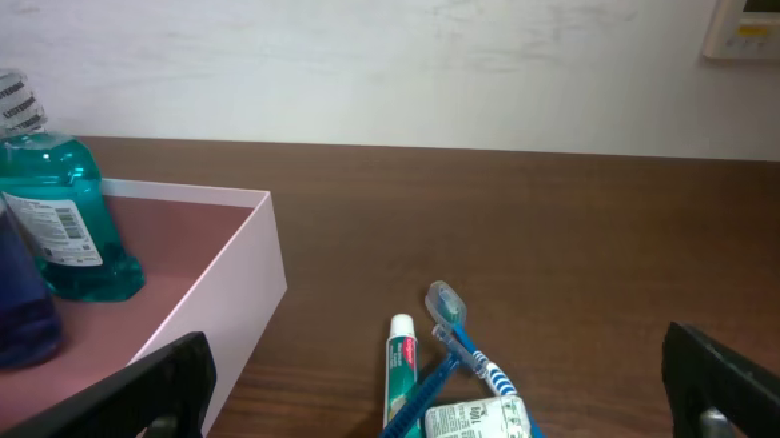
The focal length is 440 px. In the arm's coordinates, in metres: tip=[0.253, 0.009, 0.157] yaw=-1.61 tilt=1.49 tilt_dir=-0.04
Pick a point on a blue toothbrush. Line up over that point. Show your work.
Blue toothbrush: at (446, 309)
Spot straight below the gripper: below the image
Error right in the image: about 0.022 m
Error up in the image: about 0.171 m
Image right, in the arm's axes = (cos(yaw), sin(yaw)) = (cos(-1.61), sin(-1.61)) = (-0.039, -0.999)
Image up, in the arm's axes = (-sin(yaw), cos(yaw)) = (0.999, -0.039)
Move = error right * image right + error up * image up = 0.022 * (-0.039, -0.999) + 0.171 * (0.999, -0.039) = (0.170, -0.029) m
New position = tip + move = (0.253, 0.009) + (0.170, -0.029) = (0.423, -0.020) m
Length of the move = sqrt(0.170^2 + (-0.029)^2) = 0.172 m
Lined up already (within 0.02 m)? 0.172 >= 0.02, so no
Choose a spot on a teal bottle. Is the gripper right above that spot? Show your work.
Teal bottle: at (48, 176)
Spot straight below the gripper: below the image
Error right in the image: about -0.240 m
Error up in the image: about 0.180 m
Image right, in the arm's axes = (cos(yaw), sin(yaw)) = (cos(-1.61), sin(-1.61)) = (-0.039, -0.999)
Image up, in the arm's axes = (-sin(yaw), cos(yaw)) = (0.999, -0.039)
Move = error right * image right + error up * image up = -0.240 * (-0.039, -0.999) + 0.180 * (0.999, -0.039) = (0.189, 0.233) m
New position = tip + move = (0.253, 0.009) + (0.189, 0.233) = (0.442, 0.242) m
Length of the move = sqrt(0.189^2 + 0.233^2) = 0.300 m
Lined up (within 0.02 m)? 0.300 >= 0.02, so no
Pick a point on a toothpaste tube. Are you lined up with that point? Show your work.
Toothpaste tube: at (402, 345)
Spot straight below the gripper: below the image
Error right in the image: about -0.008 m
Error up in the image: about 0.132 m
Image right, in the arm's axes = (cos(yaw), sin(yaw)) = (cos(-1.61), sin(-1.61)) = (-0.039, -0.999)
Image up, in the arm's axes = (-sin(yaw), cos(yaw)) = (0.999, -0.039)
Move = error right * image right + error up * image up = -0.008 * (-0.039, -0.999) + 0.132 * (0.999, -0.039) = (0.132, 0.003) m
New position = tip + move = (0.253, 0.009) + (0.132, 0.003) = (0.385, 0.012) m
Length of the move = sqrt(0.132^2 + 0.003^2) = 0.132 m
Lined up (within 0.02 m)? 0.132 >= 0.02, so no
